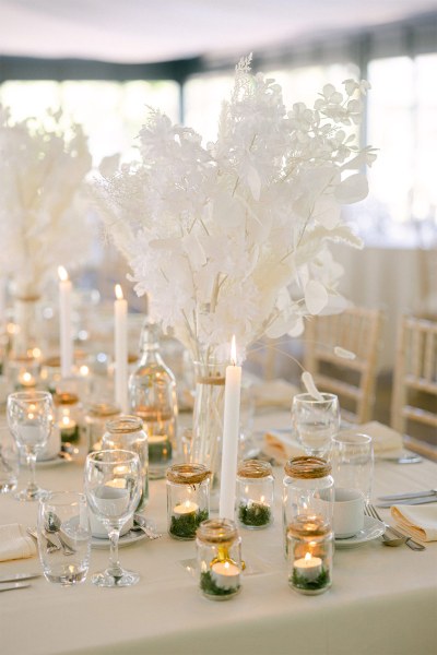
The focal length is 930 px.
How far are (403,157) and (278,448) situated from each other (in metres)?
7.08

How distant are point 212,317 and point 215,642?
599 mm

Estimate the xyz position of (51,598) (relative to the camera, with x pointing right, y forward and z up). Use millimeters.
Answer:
(-242, 1355, -394)

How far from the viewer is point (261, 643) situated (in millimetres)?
1296

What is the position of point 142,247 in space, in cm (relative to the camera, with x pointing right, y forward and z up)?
(-14, 172, 15)

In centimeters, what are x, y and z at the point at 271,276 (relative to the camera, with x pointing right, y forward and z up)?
(10, 172, 9)

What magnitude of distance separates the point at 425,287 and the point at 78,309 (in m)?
3.64

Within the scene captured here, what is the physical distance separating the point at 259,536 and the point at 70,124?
1.69 m

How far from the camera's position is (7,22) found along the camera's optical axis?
9.45 meters

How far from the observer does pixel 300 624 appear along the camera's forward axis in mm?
1316

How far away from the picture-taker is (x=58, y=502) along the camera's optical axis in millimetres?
1414

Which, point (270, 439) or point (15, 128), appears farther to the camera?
point (15, 128)

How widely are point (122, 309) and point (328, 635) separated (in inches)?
41.5

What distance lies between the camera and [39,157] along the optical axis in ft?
9.19

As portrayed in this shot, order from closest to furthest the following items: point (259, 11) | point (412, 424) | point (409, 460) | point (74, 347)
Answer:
point (409, 460), point (74, 347), point (412, 424), point (259, 11)

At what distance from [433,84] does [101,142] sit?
4918 mm

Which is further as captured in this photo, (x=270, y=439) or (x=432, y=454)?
(x=432, y=454)

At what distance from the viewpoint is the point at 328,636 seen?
1.33 metres

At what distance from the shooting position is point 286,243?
1.68 metres

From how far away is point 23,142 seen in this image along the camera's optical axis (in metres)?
2.76

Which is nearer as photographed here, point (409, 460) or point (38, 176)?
point (409, 460)

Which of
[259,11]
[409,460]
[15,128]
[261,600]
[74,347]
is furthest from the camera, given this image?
[259,11]

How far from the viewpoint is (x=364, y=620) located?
1.35 m
